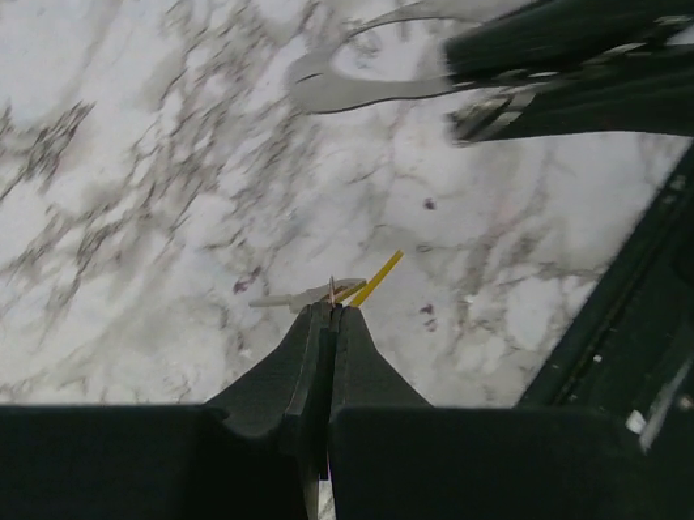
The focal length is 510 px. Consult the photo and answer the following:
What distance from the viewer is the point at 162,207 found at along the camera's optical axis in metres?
0.365

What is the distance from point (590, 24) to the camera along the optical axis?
0.100 metres

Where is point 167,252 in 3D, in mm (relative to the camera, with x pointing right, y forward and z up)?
(-126, 361, 5)

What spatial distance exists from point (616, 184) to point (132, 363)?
1.278 feet

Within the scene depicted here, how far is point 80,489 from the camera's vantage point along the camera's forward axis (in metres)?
0.031

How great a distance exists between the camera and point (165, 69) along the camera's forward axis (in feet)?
1.245

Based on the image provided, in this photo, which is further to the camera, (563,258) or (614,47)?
(563,258)

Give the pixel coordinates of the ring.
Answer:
(340, 93)

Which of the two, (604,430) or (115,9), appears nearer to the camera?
(604,430)

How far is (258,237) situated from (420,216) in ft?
0.397

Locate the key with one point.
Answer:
(374,278)

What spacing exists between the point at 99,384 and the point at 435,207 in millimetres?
267

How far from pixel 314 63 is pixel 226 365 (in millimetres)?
234

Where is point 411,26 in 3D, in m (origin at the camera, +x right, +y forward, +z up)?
(0.051, 0.406, 0.187)

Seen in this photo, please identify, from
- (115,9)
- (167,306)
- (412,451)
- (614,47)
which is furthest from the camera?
(115,9)

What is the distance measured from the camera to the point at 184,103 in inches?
14.86

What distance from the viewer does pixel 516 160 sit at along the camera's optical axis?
1.312 ft

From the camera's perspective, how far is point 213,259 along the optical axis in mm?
364

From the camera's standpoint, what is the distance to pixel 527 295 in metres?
0.385
